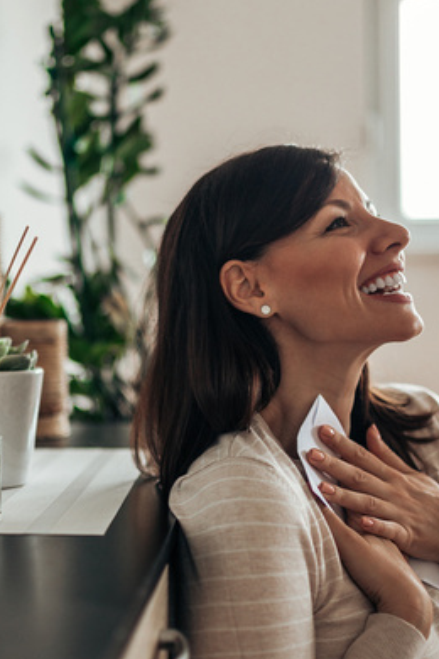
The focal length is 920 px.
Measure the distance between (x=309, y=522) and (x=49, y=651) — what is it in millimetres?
406

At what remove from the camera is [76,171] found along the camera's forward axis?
226 centimetres

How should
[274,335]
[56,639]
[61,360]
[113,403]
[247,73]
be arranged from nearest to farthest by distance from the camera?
[56,639], [274,335], [61,360], [113,403], [247,73]

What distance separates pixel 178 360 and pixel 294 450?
0.17m

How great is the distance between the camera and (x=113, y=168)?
254cm

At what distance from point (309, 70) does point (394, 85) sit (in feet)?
1.28

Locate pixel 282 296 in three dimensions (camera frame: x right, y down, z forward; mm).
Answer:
(70, -37, 1024)

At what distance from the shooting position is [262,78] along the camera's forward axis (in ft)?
12.5

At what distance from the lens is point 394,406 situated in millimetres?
1199

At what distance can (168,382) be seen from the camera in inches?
40.7

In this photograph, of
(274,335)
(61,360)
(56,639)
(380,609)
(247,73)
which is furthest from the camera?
(247,73)

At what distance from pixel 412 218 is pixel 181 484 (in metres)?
3.23

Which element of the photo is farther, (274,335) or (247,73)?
(247,73)

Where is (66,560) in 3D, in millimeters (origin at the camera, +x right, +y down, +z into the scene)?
(-119, 179, 716)

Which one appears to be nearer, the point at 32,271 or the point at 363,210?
the point at 363,210

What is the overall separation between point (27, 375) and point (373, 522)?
0.43 m

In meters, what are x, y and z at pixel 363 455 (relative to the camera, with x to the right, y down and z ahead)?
(0.16, 0.14, 1.01)

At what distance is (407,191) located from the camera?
395cm

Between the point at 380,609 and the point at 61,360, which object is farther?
the point at 61,360

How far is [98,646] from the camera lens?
1.72 ft

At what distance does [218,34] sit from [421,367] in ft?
5.34

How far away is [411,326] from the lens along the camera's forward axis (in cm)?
104

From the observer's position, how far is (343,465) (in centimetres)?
98
